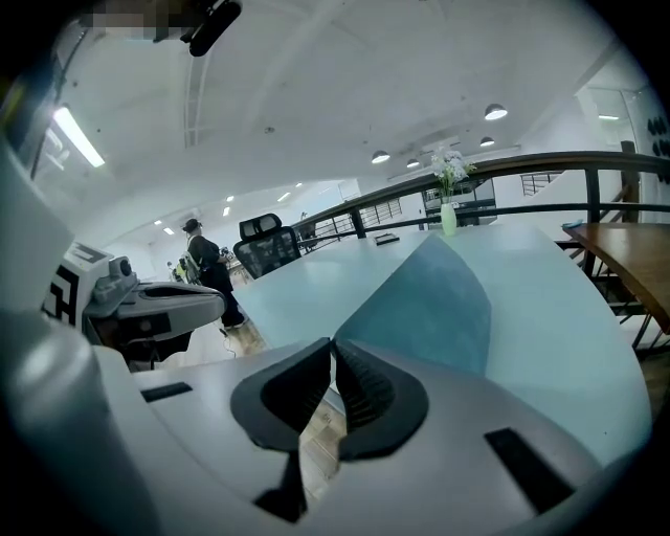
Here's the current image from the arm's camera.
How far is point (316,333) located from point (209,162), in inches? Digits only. 145.1
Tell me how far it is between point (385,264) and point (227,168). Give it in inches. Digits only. 141.7
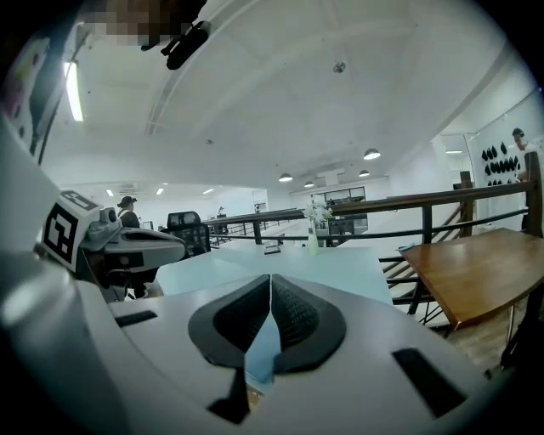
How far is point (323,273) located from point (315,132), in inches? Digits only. 162.1
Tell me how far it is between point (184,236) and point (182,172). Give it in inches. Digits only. 108.9
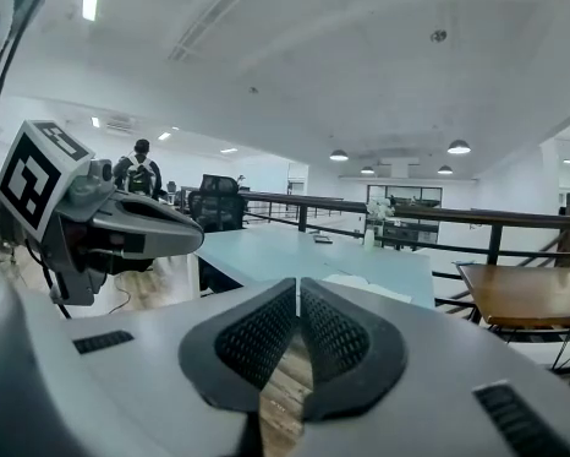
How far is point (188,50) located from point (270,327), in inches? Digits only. 153.3
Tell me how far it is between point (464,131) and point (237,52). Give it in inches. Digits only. 216.9
